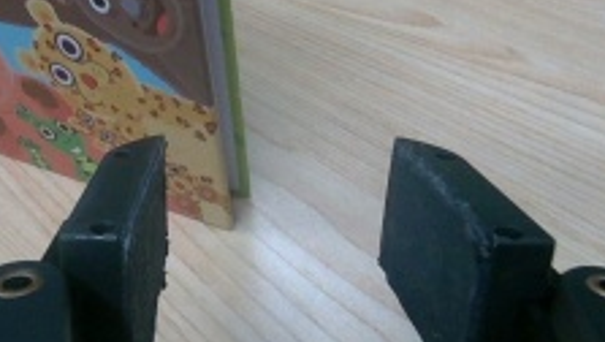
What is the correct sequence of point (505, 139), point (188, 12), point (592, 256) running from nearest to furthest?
point (188, 12), point (592, 256), point (505, 139)

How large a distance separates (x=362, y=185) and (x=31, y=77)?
11.2 cm

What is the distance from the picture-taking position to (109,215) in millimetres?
75

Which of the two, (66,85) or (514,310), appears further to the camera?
(66,85)

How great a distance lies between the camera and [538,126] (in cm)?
22.2

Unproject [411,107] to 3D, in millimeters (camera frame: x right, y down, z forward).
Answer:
(39, -24, 228)

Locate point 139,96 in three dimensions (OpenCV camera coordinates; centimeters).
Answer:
(-4.4, -2.0, 15.6)

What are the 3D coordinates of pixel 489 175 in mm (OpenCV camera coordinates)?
(61, 1, 207)

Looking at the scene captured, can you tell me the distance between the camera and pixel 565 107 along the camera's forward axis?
0.746 feet

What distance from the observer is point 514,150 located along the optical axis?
0.703ft

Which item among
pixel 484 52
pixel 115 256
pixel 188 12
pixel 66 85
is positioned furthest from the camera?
pixel 484 52

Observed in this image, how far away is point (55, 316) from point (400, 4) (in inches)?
9.36

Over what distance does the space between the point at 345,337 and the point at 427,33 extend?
141mm

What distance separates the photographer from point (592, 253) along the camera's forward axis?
18.8 centimetres

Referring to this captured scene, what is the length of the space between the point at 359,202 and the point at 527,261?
0.124 m

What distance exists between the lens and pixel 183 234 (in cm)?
19.0

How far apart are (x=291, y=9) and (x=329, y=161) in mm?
91

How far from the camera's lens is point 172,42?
0.136 meters

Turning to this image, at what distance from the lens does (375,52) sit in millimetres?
248

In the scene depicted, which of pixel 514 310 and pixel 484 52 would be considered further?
pixel 484 52

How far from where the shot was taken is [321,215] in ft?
0.641

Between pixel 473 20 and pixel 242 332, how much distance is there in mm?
169

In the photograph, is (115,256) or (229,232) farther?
(229,232)
